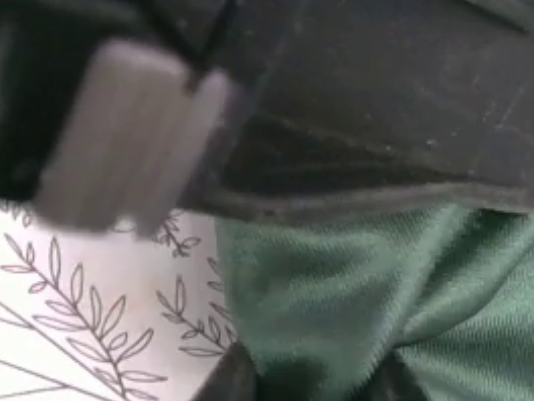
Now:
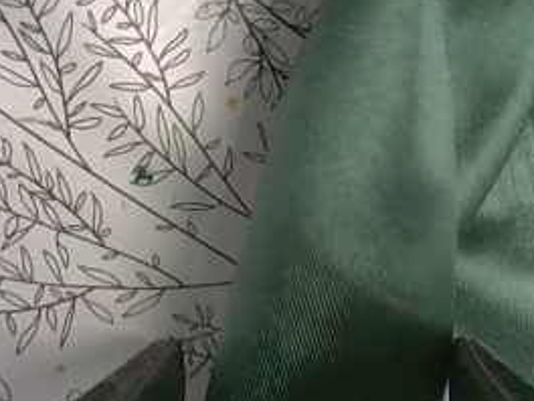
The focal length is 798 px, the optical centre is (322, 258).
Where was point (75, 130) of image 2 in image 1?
out of view
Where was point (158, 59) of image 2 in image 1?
out of view
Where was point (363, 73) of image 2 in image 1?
moved
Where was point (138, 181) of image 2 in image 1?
out of view
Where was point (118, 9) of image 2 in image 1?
out of view
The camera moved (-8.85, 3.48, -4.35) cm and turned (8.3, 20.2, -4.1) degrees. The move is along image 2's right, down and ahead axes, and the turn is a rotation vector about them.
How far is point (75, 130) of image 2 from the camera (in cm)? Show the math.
In image 1: out of view, so can't triangulate
Estimated depth ≈ 14.3 cm
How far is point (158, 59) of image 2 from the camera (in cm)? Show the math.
In image 1: out of view, so can't triangulate
Estimated depth ≈ 14.5 cm
